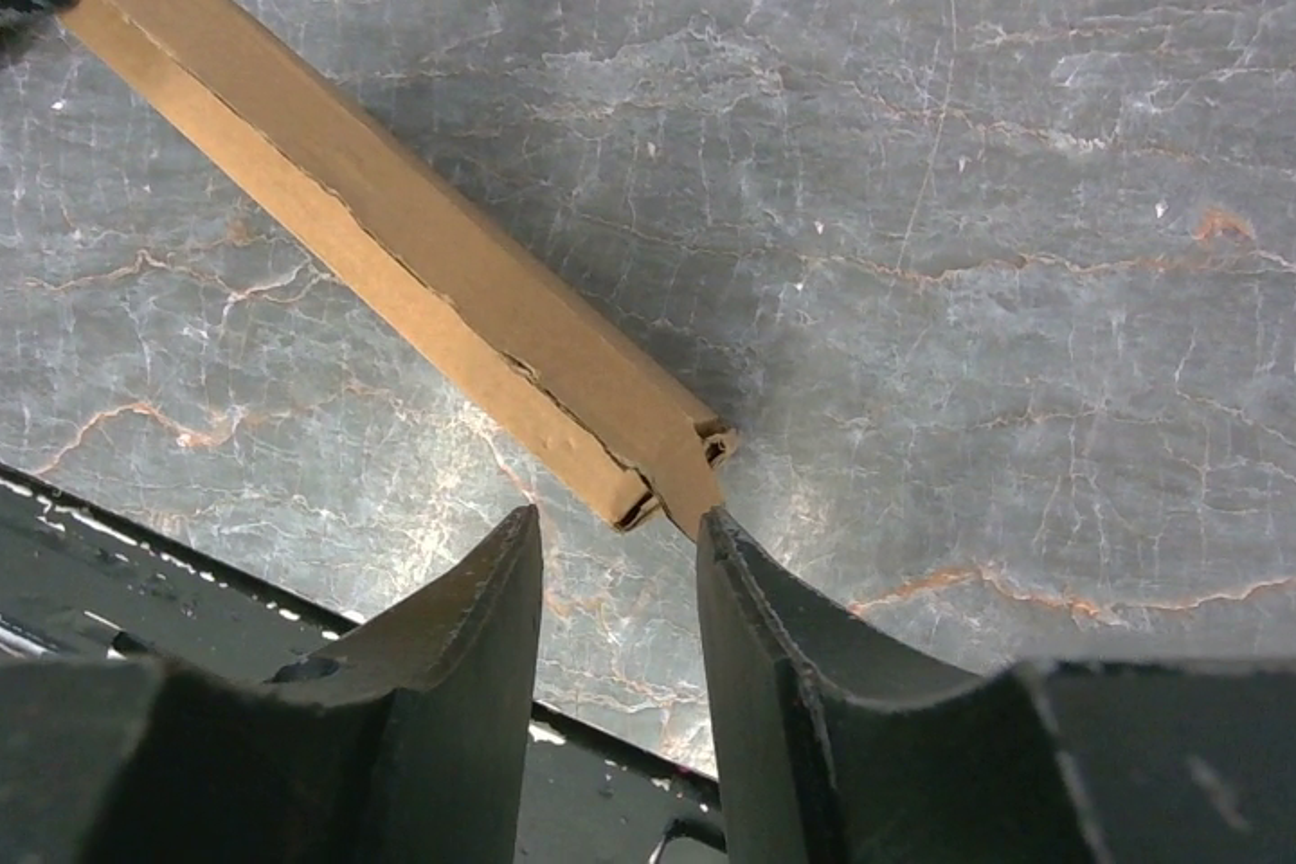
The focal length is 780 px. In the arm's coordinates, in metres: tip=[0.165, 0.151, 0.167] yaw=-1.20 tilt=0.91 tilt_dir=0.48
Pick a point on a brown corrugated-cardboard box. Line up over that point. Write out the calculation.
Brown corrugated-cardboard box: at (632, 441)
Spot straight below the gripper: (635, 511)
Offset right in the picture ≈ 0.001 m
Offset up in the picture ≈ 0.016 m
Picture right, in the arm's axes = (cos(yaw), sin(yaw)) = (cos(-1.20), sin(-1.20)) = (0.362, -0.932)
Picture up, in the arm's axes = (-sin(yaw), cos(yaw)) = (0.932, 0.362)
Move = offset right × picture right + offset up × picture up = 0.001 × (0.362, -0.932) + 0.016 × (0.932, 0.362) = (0.015, 0.005) m
Goal = tip + move = (0.165, 0.151) + (0.015, 0.005) = (0.180, 0.156) m
Length of the move = √(0.015² + 0.005²) = 0.016 m
Lined up before the move (within 0.02 m)? 0.016 < 0.02, so yes
